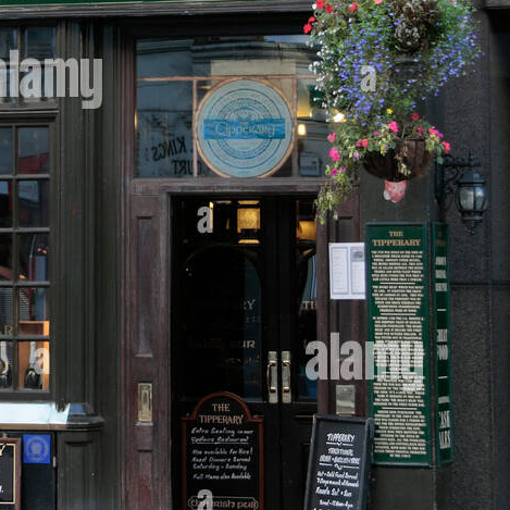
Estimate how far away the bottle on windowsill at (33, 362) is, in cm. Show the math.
Edge pixels: (35, 342), (31, 389)
True span: about 32.3 cm
Span in pixels = sqrt((35 - 31)^2 + (389 - 342)^2) = 47 px
Focal length: about 1980 px
Depth = focal length * true span / span in pixels = 1980 * 32.3 / 47 = 1360.7 cm
